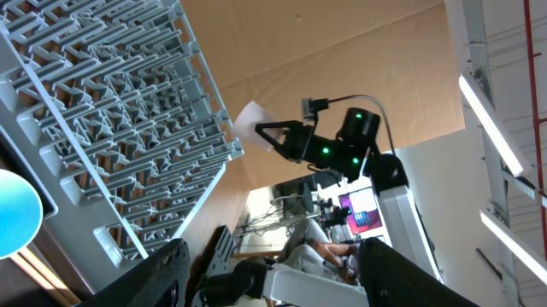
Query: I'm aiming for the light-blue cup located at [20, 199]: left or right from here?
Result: Left
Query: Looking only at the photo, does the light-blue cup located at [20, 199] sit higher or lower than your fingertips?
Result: Higher
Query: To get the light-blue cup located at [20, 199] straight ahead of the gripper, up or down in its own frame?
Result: Down
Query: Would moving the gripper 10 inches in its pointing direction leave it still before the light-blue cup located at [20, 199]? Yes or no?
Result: No
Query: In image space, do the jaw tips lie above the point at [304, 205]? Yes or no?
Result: No
